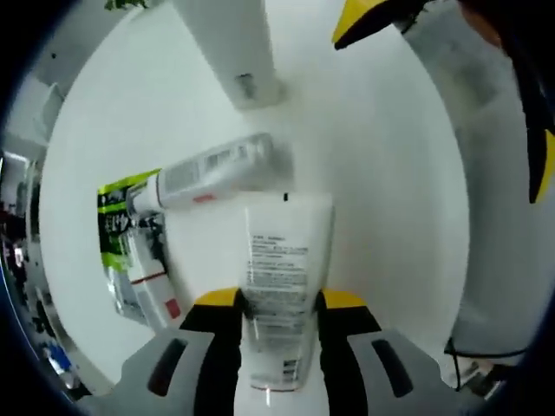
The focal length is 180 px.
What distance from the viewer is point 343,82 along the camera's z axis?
13.2 centimetres

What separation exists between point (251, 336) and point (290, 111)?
16.8 centimetres

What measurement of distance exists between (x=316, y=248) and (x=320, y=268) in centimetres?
1.3

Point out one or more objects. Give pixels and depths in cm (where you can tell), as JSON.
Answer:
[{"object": "white printed tube", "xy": [279, 260], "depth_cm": 10.9}, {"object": "tall white pump bottle", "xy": [238, 52], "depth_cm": 7.2}, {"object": "green-and-white box", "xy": [112, 225]}, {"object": "white table", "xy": [373, 173], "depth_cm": 12.5}]

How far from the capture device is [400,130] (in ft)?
0.411

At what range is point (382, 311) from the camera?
0.384 ft

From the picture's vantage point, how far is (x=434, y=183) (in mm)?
120

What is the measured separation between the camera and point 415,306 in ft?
0.375

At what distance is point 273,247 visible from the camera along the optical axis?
4.36 inches

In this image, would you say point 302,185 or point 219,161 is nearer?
point 219,161

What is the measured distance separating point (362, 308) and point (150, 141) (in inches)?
8.58

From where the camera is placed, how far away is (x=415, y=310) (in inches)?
4.48

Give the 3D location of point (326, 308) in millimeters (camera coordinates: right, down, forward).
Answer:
(22, 50, 80)

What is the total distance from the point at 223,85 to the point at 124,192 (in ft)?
0.472

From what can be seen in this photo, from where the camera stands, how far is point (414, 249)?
11.9 centimetres

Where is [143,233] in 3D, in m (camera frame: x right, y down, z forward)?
(-0.115, 0.021, 0.121)

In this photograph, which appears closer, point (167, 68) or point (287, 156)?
point (287, 156)

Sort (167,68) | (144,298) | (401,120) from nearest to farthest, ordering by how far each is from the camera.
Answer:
(144,298)
(401,120)
(167,68)
